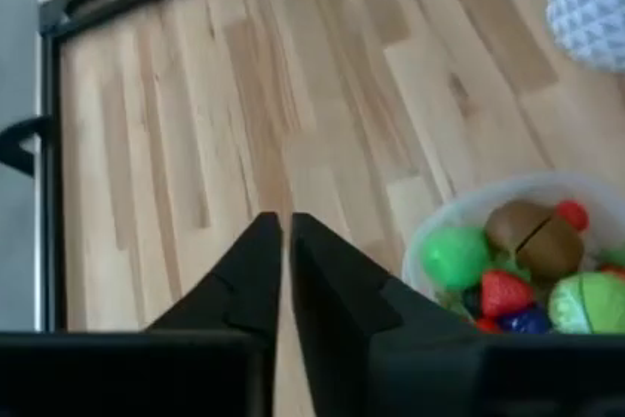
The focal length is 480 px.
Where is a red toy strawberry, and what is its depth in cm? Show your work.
Pixel: (506, 291)
Edge pixels: (507, 272), (507, 313)
Apparent size = 313 − 272 = 41 px
Actual size ≈ 2.9 cm
Depth = focal length × actual size / apparent size = 480 × 2.9 / 41 = 34.0 cm
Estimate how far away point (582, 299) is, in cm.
31.2
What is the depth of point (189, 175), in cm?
52.5
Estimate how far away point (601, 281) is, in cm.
31.2
